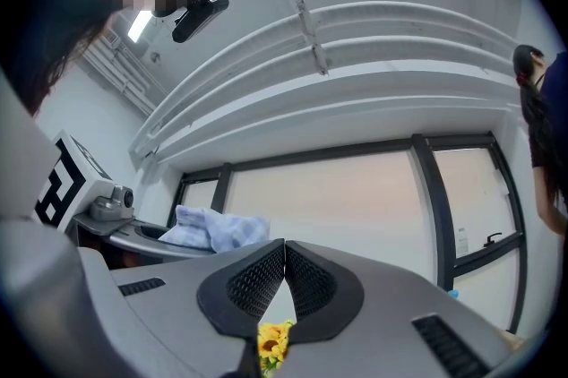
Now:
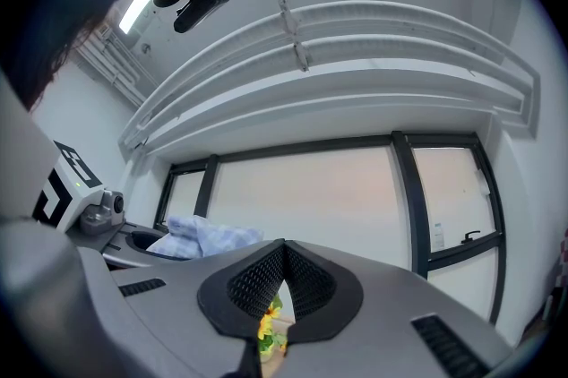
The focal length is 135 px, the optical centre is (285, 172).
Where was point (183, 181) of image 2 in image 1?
[195, 190]
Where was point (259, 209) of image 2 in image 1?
[277, 219]
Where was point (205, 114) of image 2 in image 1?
[218, 121]
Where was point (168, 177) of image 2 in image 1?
[180, 186]
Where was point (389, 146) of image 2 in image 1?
[410, 150]
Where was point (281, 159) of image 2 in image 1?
[299, 167]
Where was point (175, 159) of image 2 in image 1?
[186, 168]
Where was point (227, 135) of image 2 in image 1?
[241, 143]
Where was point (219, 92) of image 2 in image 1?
[233, 98]
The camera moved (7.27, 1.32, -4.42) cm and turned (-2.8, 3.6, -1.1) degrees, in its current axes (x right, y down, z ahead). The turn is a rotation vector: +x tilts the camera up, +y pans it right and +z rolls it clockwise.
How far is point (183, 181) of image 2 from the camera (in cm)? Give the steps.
Same point in image 1: (195, 190)
Lens distortion: too large to triangulate
Depth ≈ 141.9 cm
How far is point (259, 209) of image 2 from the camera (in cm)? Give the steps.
Same point in image 1: (277, 219)
Lens distortion: small
Corrected for the turn = (277, 219) rotated by (2.8, -3.6, 1.1) degrees = (268, 212)
Disparity in x = 268 - 259 = 9 px, too small to triangulate
Depth ≈ 100.1 cm
